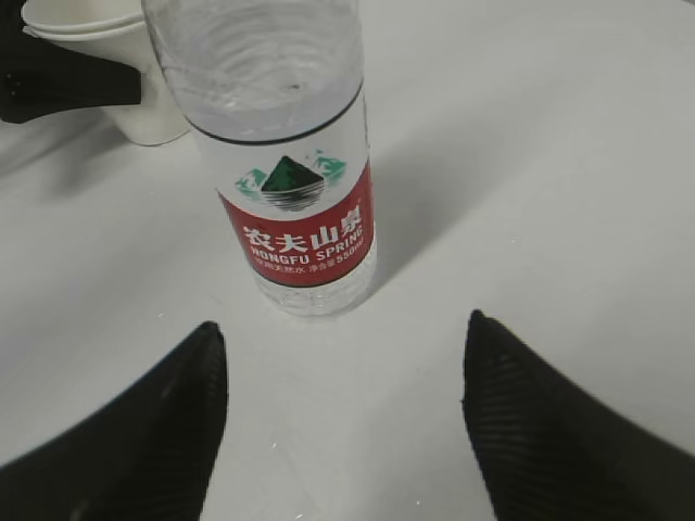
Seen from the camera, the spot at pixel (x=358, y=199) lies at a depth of 21 cm.
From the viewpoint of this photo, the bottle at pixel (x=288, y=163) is 17 cm away.
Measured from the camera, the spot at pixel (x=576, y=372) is 24 cm away.
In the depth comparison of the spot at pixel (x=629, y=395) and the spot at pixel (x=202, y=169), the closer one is the spot at pixel (x=629, y=395).
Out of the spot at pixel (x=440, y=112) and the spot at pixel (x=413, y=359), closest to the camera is the spot at pixel (x=413, y=359).
